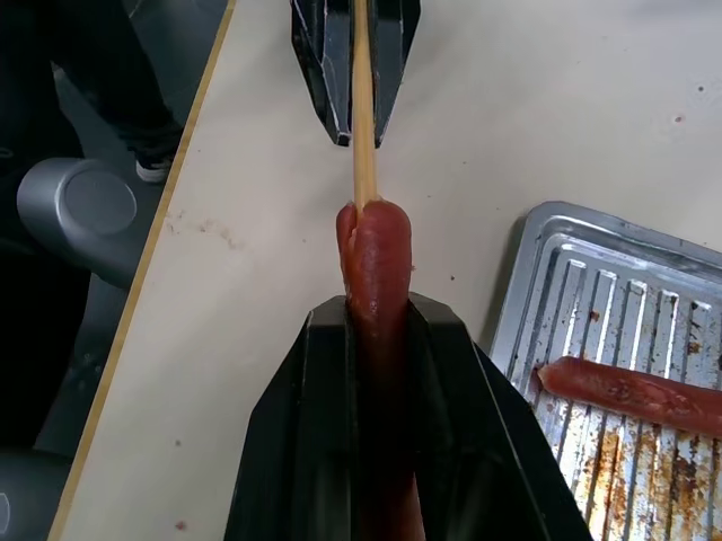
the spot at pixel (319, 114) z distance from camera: 116 mm
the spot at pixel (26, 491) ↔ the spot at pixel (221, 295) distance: 240 mm
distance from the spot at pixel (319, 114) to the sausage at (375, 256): 50 mm
